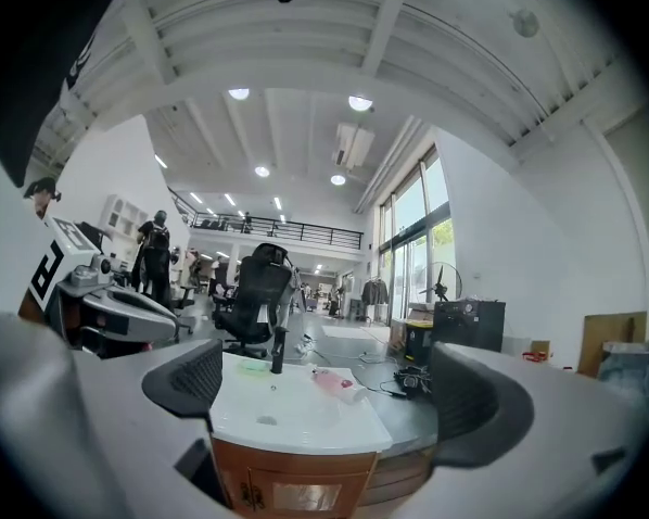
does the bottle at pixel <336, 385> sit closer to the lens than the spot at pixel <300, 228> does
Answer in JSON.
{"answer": true}
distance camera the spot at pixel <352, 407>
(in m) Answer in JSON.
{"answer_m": 0.390}
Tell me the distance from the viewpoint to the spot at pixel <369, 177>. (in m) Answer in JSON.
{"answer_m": 6.255}
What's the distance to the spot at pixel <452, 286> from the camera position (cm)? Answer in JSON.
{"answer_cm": 241.4}
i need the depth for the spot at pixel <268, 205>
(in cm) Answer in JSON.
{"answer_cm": 757.6}
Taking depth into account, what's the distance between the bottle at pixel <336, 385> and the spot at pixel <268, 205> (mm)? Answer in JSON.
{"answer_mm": 8219}
